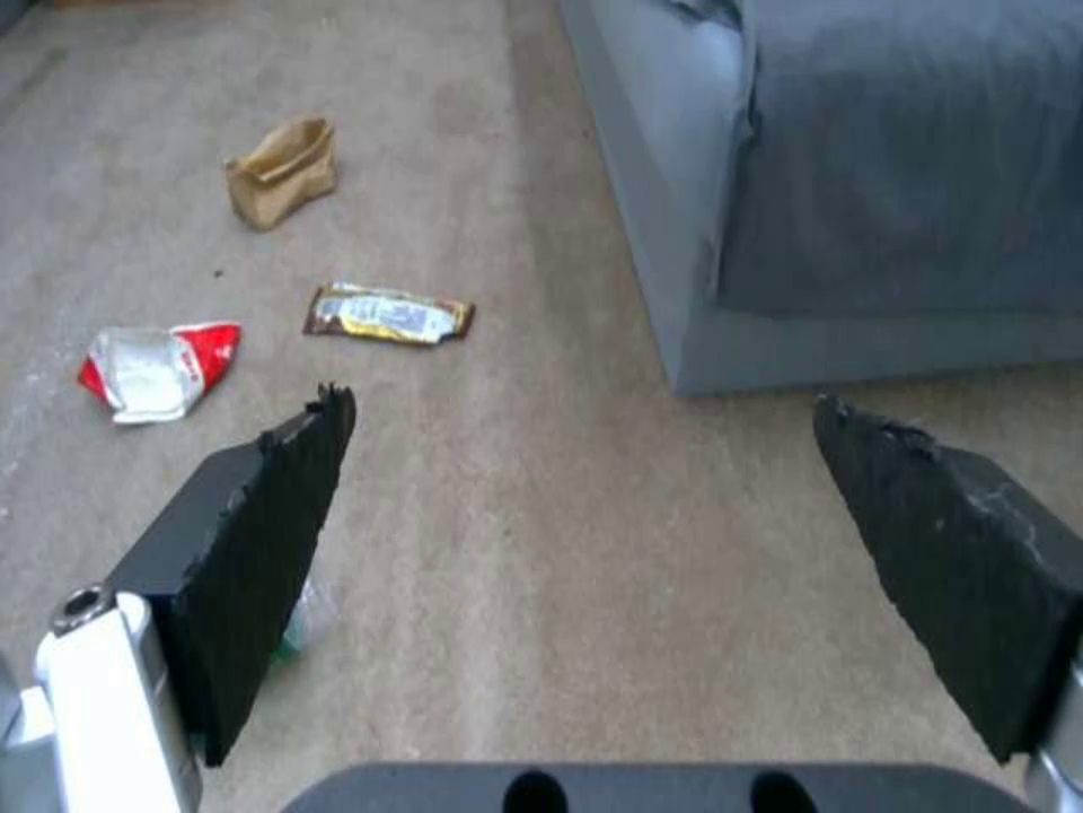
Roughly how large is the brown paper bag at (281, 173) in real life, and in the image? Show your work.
Physical span ≈ 16.8 cm
Endpoints: (233, 204), (333, 141)
Span in pixels = sqrt((333 - 233)^2 + (204 - 141)^2) = 118 px
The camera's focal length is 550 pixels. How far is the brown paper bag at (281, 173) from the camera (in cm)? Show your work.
Depth = focal length * physical span / span in pixels = 550 * 16.8 / 118 = 78.3 cm
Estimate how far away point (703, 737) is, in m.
0.427
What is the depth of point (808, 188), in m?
0.408
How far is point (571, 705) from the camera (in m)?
0.442
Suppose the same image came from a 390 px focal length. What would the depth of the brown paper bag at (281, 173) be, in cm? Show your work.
Depth = focal length * physical span / span in pixels = 390 * 16.8 / 118 = 55.5 cm
